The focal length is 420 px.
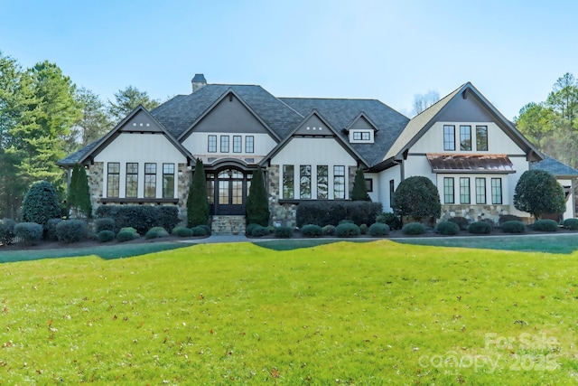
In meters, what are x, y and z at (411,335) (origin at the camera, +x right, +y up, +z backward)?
(1.74, -2.03, -5.99)

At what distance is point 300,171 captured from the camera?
2269 cm

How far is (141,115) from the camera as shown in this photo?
2209 cm

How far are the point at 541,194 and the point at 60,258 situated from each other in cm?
2015

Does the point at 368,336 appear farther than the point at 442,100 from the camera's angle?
No

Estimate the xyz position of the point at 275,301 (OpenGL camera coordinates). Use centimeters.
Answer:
(-25, -203, -789)

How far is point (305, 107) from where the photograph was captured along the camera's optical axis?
2928 centimetres

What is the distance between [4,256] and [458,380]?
16.1 metres

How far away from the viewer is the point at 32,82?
37500 millimetres

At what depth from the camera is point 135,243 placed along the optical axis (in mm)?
17359

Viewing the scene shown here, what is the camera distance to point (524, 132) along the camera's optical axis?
50281mm

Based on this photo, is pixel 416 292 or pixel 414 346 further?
pixel 416 292

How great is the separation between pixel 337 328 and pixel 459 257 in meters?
6.44

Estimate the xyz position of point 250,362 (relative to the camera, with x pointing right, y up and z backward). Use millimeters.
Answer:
(-479, -2108, -5258)

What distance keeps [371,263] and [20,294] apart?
806 cm

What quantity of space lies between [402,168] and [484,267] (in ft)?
37.9

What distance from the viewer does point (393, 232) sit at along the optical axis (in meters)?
18.8

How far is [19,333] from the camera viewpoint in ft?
20.5

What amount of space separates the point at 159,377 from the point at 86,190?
60.3ft

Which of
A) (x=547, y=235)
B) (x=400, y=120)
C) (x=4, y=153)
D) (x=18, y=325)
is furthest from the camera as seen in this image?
(x=4, y=153)

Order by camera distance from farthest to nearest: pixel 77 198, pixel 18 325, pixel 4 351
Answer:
1. pixel 77 198
2. pixel 18 325
3. pixel 4 351

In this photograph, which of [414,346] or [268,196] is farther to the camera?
[268,196]

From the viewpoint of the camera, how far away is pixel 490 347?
18.2ft
